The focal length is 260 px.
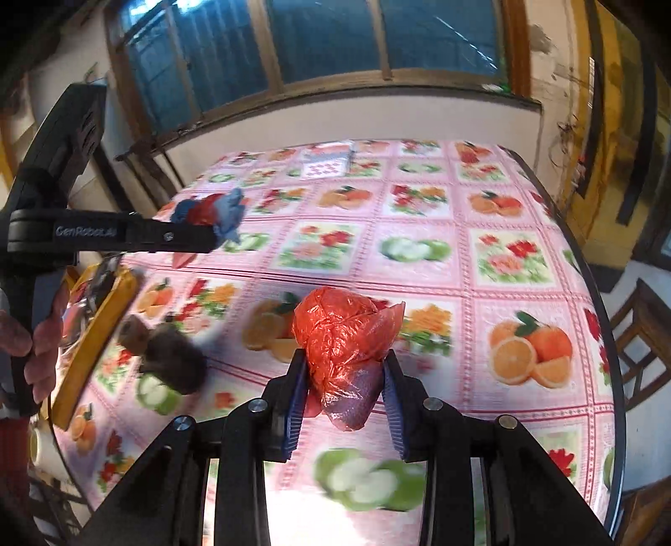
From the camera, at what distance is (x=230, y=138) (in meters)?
1.327

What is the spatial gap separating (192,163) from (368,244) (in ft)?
6.104

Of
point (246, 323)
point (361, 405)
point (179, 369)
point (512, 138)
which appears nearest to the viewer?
point (361, 405)

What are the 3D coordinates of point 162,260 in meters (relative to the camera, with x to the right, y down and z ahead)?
(-0.339, -0.054, 0.401)

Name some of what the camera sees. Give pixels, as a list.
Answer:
- yellow-rimmed tray (94, 336)

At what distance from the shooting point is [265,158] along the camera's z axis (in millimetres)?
642

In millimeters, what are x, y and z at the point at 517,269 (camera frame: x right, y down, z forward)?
(199, -22, 244)

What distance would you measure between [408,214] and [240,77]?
1.677m

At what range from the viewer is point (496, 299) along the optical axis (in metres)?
0.227

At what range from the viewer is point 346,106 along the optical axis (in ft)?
3.505

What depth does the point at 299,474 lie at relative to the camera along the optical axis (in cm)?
16.1

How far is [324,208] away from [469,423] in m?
0.378

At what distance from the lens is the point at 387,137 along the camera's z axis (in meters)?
1.146

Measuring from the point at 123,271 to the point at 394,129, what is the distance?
1.268 metres

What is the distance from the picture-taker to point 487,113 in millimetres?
885

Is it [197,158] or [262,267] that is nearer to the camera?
[262,267]

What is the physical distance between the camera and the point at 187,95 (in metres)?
1.196

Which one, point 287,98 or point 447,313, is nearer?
point 447,313
